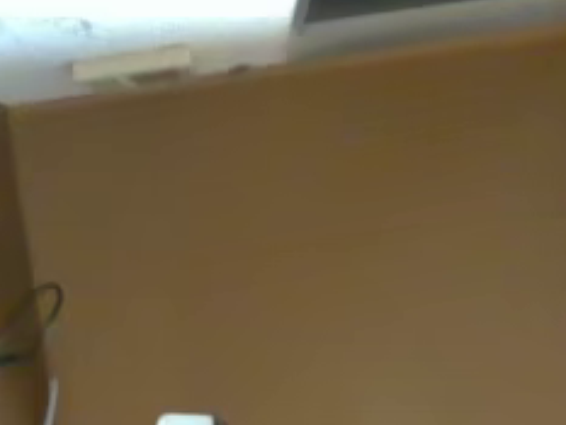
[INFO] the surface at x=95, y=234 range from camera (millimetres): 1014
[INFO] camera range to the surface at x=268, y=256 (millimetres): 1005
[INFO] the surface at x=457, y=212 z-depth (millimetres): 1000
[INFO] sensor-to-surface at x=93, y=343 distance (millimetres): 1015
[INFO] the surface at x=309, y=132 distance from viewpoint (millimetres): 1004
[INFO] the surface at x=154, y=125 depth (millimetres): 1010
